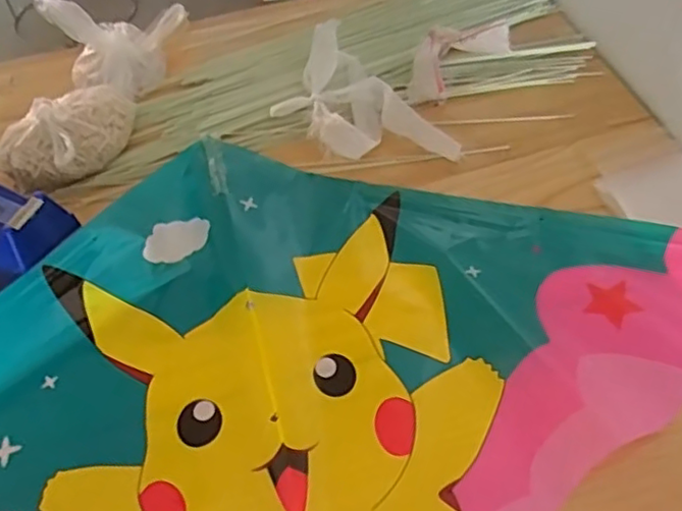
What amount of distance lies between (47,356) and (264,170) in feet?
0.839

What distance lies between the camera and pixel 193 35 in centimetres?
80.4

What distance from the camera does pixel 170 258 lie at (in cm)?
58.3

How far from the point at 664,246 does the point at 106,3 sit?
75.45 inches

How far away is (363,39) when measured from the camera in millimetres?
757

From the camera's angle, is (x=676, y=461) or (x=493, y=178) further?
(x=493, y=178)

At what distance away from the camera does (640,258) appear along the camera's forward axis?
1.816ft

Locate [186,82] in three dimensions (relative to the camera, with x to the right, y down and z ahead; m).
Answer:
(-0.179, -0.200, 0.750)

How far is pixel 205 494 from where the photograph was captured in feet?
1.506

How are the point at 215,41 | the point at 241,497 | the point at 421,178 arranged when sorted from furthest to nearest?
the point at 215,41 → the point at 421,178 → the point at 241,497

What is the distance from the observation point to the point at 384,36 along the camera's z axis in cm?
76.2

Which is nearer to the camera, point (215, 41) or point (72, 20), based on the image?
point (72, 20)

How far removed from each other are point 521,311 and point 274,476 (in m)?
0.233

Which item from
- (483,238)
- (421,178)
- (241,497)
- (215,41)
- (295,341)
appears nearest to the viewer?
(241,497)

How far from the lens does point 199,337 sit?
21.23 inches

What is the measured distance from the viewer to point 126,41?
2.418 feet

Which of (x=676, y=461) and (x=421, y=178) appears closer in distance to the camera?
(x=676, y=461)

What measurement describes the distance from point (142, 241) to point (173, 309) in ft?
0.227

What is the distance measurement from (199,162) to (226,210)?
6.1cm

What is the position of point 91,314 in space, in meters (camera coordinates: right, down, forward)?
(-0.214, 0.050, 0.556)

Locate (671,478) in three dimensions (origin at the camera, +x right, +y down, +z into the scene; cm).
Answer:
(22.8, 15.5, 44.9)

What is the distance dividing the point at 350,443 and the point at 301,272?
163mm

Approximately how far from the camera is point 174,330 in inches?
21.63
